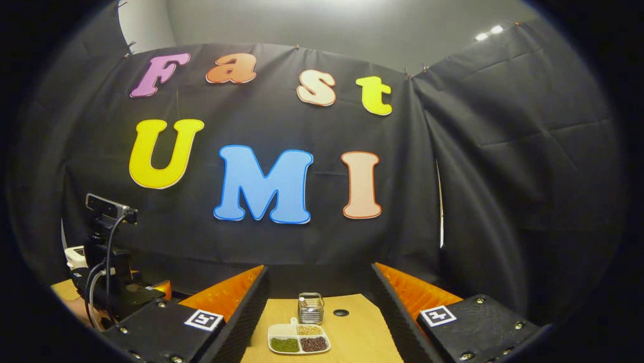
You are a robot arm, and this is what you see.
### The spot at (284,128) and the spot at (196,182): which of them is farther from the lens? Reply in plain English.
Probably the spot at (284,128).

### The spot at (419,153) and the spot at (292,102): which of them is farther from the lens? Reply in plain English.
Probably the spot at (419,153).

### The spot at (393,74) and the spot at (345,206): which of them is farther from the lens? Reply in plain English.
Probably the spot at (393,74).

